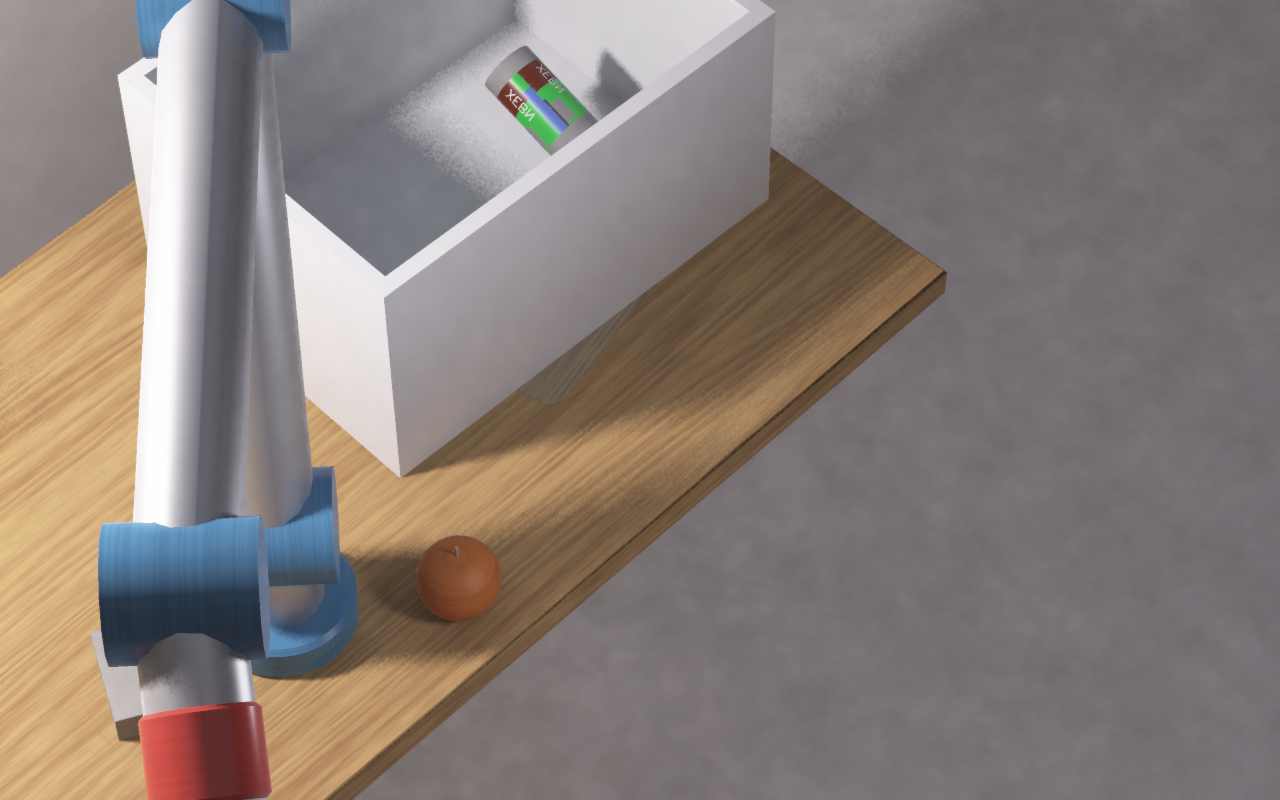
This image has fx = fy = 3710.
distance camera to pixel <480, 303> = 2.76 m
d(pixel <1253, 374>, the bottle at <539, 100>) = 1.09 m
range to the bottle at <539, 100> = 2.93 m
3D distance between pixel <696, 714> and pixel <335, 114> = 0.78 m
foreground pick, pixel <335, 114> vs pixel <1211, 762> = Pixel <335, 114>
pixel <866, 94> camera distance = 3.97 m
